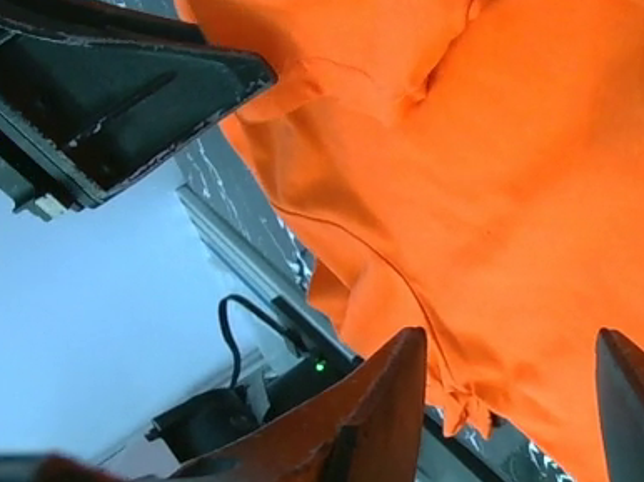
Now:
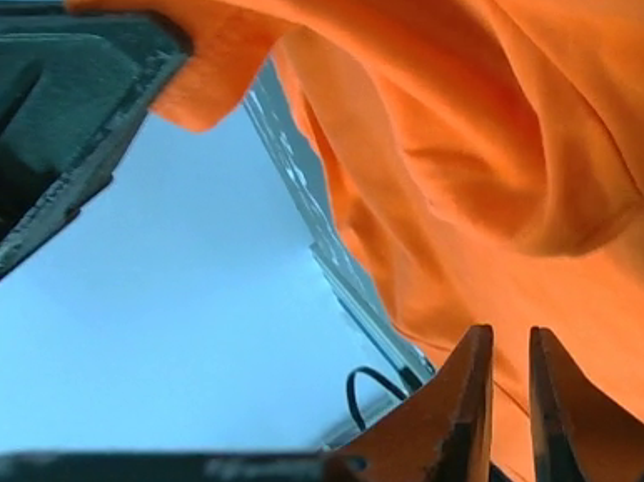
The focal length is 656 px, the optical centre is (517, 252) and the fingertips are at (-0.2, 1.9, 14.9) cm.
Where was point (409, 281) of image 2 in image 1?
[290, 153]
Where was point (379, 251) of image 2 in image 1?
[263, 130]
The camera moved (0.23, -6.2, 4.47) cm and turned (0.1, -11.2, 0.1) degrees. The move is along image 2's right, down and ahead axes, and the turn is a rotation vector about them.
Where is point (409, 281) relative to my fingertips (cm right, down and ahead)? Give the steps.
In image 1: (290, 153)
Lens distortion: small
With the camera's turn undone = (290, 153) rotated by (-0.1, 11.2, -0.1) degrees = (426, 159)
Parallax in y = 159 - 281 = -122 px
Pixels from centre = 159 - 252 = -93 px
Depth = (focal length * move down - pixels from centre * move ahead) / parallax = (656 * (-6.2) - (-93) * 4.47) / (-122) = (-4067.2 - (-415.71)) / (-122) = -3651.49 / (-122) = 29.9 cm
Right of the camera = (x - centre x) * depth / focal length = (409 - 517) * 29.9 / 656 = -4.9 cm
Down from the camera = (y - centre y) * depth / focal length = (281 - 252) * 29.9 / 656 = 1.3 cm
Offset = (right, down, depth) - fingertips = (-4.9, 1.3, 29.9) - (-0.2, 1.9, 14.9) = (-4.7, -0.6, 15.0) cm
If I closed now, would that point be between the fingertips? no
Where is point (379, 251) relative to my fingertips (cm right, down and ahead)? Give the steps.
In image 1: (263, 130)
Lens distortion: small
With the camera's turn undone = (263, 130) rotated by (-0.1, 11.2, -0.1) degrees = (402, 138)
Parallax in y = 138 - 251 = -113 px
Pixels from centre = 138 - 252 = -114 px
Depth = (focal length * move down - pixels from centre * move ahead) / parallax = (656 * (-6.2) - (-114) * 4.47) / (-113) = (-4067.2 - (-509.58)) / (-113) = -3557.62 / (-113) = 31.5 cm
Right of the camera = (x - centre x) * depth / focal length = (379 - 517) * 31.5 / 656 = -6.6 cm
Down from the camera = (y - centre y) * depth / focal length = (251 - 252) * 31.5 / 656 = 0.0 cm
Offset = (right, down, depth) - fingertips = (-6.6, 0.0, 31.5) - (-0.2, 1.9, 14.9) = (-6.4, -1.9, 16.6) cm
If I closed now, would that point be between the fingertips? no
